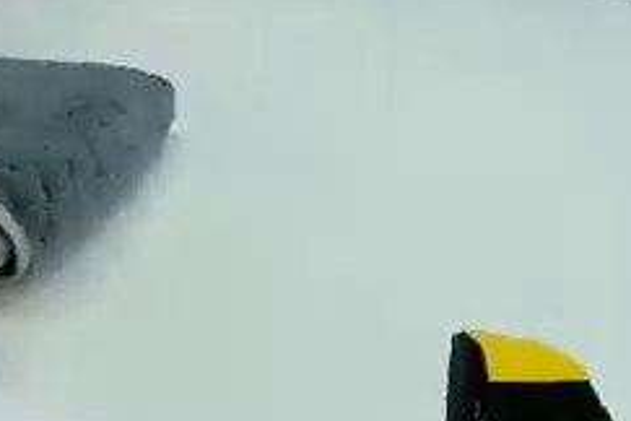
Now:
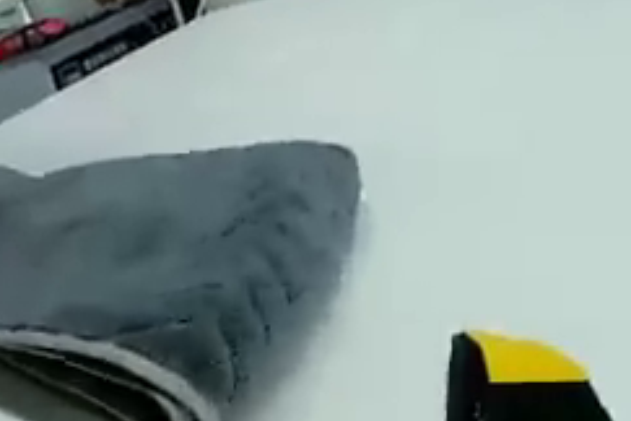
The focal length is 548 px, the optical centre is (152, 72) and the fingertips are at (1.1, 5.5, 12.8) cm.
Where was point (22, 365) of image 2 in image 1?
out of view
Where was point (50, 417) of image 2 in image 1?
out of view
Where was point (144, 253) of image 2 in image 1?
out of view
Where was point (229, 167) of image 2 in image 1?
[65, 75]
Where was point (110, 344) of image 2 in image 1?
out of view
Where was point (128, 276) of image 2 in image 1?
out of view
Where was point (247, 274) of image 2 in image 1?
[68, 151]
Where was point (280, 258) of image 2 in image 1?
[96, 144]
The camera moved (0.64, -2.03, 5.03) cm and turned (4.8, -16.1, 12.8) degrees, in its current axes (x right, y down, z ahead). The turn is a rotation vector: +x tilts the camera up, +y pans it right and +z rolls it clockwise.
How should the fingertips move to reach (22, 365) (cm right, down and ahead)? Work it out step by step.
Match in image 1: out of view, so can't triangulate
Estimated depth ≈ 22.6 cm
Right of the camera ≈ -6.1 cm
Down from the camera ≈ 13.7 cm
Offset = (right, down, depth) - fingertips = (-6.1, 13.7, 22.6) - (1.1, 5.5, 12.8) = (-7.2, 8.2, 9.8) cm
Would the fingertips close on that exact spot? no
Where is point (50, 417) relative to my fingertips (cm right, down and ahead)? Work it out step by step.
Match in image 1: out of view, so can't triangulate
Estimated depth ≈ 20.0 cm
Right of the camera ≈ -4.4 cm
Down from the camera ≈ 14.9 cm
Offset = (right, down, depth) - fingertips = (-4.4, 14.9, 20.0) - (1.1, 5.5, 12.8) = (-5.5, 9.4, 7.2) cm
Would the fingertips close on that exact spot? no
